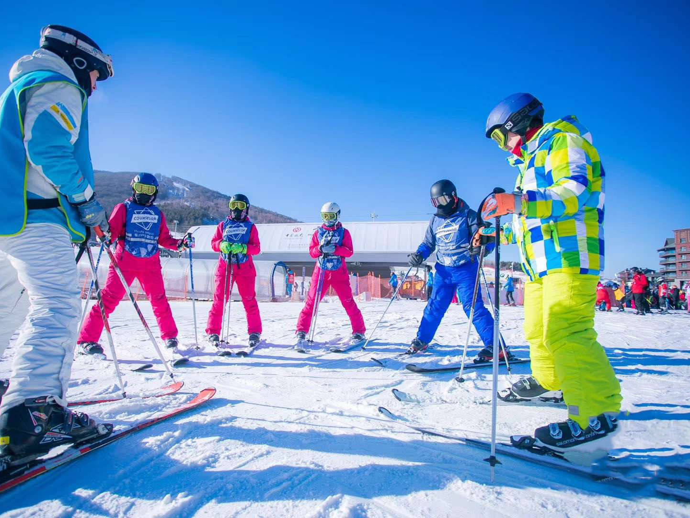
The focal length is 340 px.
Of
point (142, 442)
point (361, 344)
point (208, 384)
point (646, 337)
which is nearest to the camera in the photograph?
point (142, 442)

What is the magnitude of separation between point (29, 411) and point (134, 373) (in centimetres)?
208

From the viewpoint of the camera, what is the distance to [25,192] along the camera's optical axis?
5.51 ft

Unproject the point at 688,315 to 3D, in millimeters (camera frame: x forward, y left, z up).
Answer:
(15383, -14879, -2473)

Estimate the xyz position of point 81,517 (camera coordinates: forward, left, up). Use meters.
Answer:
(1.18, 0.93, -0.91)

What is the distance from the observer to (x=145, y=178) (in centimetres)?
430

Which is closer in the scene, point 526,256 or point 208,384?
point 526,256

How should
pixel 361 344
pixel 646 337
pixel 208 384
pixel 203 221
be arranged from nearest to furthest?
pixel 208 384 < pixel 361 344 < pixel 646 337 < pixel 203 221

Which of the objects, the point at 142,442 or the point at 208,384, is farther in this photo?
the point at 208,384

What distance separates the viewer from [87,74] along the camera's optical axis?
2051 millimetres

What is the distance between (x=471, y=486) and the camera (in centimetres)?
146

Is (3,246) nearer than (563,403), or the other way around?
(3,246)

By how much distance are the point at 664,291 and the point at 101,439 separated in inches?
1151

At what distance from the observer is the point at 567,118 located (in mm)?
2202

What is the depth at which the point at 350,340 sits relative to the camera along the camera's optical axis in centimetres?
536

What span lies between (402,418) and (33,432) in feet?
6.30

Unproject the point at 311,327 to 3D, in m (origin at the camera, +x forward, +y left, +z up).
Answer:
(5.71, 0.57, -1.15)

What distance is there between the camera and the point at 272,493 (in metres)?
1.36

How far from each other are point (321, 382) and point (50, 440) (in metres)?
1.98

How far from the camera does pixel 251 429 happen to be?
2023 mm

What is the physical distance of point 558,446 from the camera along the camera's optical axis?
5.91ft

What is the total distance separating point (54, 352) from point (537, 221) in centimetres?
275

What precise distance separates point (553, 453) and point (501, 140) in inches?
78.5
